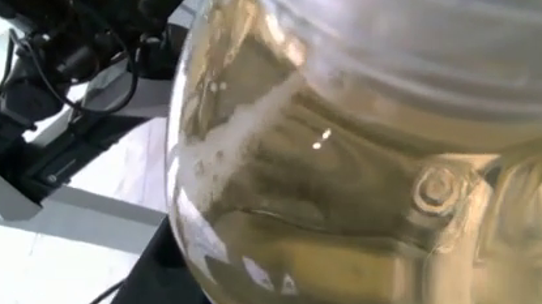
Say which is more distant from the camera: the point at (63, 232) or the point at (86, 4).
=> The point at (63, 232)
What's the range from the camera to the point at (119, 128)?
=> Approximately 52.6 cm
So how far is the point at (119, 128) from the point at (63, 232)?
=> Approximately 125.7 cm
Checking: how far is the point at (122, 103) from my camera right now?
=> Approximately 48.0 cm
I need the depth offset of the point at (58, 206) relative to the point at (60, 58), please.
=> Approximately 103.9 cm
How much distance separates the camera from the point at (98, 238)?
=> Approximately 164.5 cm
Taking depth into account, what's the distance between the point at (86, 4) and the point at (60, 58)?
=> Approximately 6.4 cm
